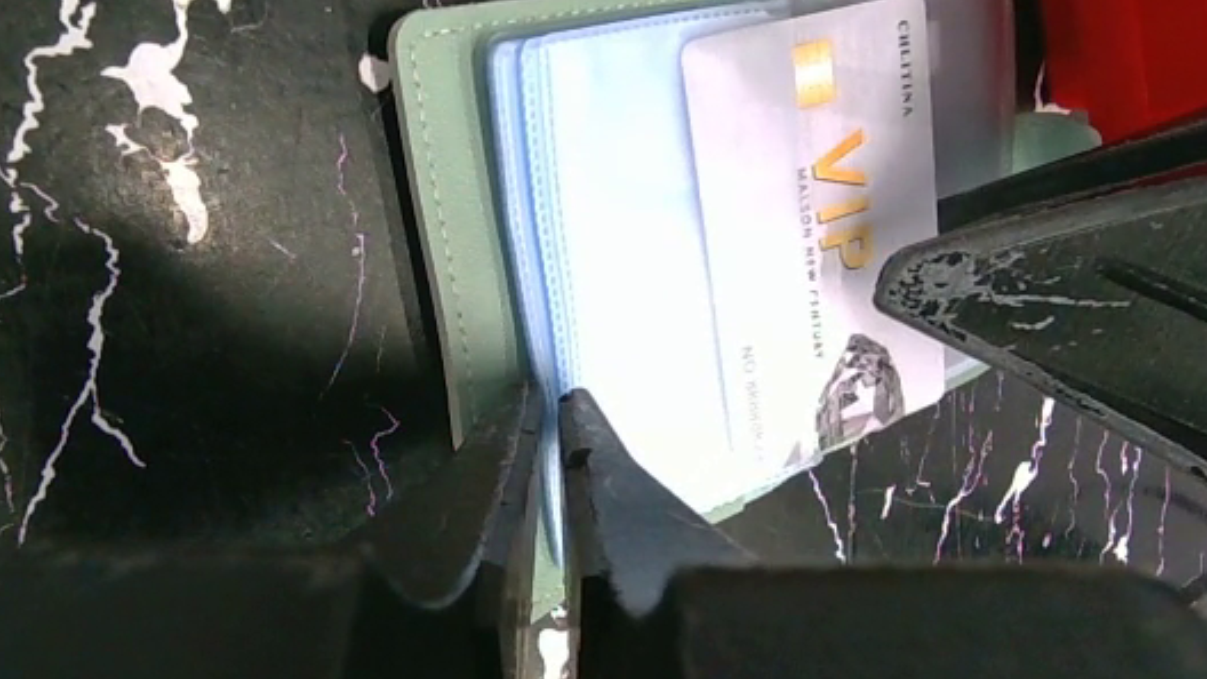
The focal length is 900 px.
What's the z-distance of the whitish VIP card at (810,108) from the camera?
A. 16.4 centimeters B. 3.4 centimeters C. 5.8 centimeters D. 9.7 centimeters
A.
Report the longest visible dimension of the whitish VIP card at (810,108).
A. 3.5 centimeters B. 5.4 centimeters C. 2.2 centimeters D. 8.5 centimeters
D.
